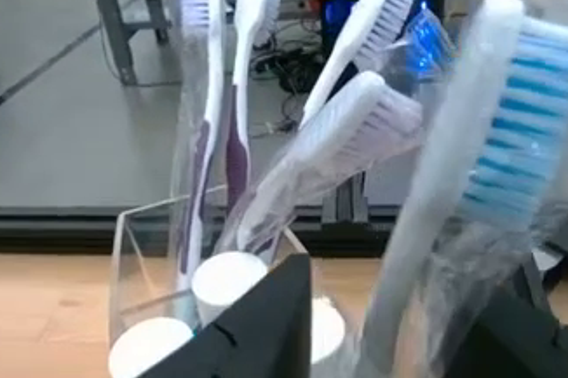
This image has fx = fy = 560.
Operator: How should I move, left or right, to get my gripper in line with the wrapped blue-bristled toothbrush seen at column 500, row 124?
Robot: right
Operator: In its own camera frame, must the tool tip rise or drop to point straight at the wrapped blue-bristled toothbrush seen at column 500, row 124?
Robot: up
